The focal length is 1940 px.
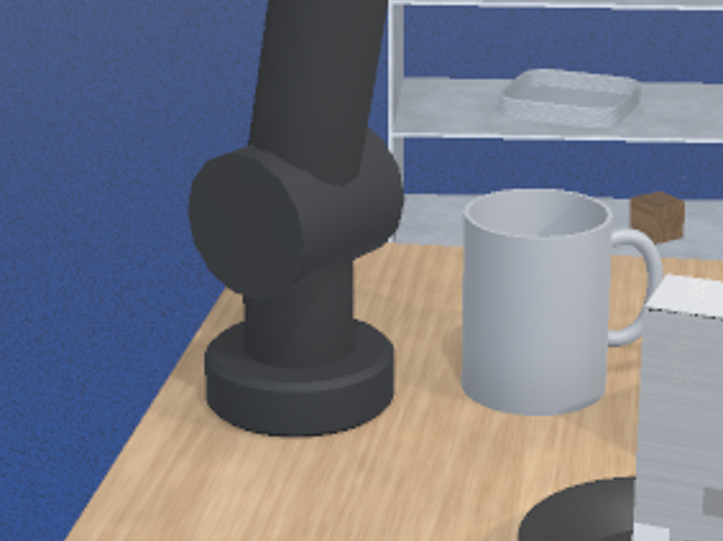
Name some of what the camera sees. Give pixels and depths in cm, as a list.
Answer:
- mug [542,299]: 113.0 cm

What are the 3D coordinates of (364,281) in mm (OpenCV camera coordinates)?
(2, 8, 1361)

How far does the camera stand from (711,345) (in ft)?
2.66

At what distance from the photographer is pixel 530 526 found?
0.99 metres

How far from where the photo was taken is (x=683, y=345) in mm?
814

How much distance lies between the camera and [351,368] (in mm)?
1139

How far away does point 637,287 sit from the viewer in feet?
4.42

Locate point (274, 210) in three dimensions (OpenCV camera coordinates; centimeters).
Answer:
(-4.8, -3.4, 108.5)

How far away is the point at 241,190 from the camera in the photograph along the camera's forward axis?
3.597ft

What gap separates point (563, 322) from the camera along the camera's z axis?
1.14m

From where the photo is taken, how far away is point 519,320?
113.7 centimetres
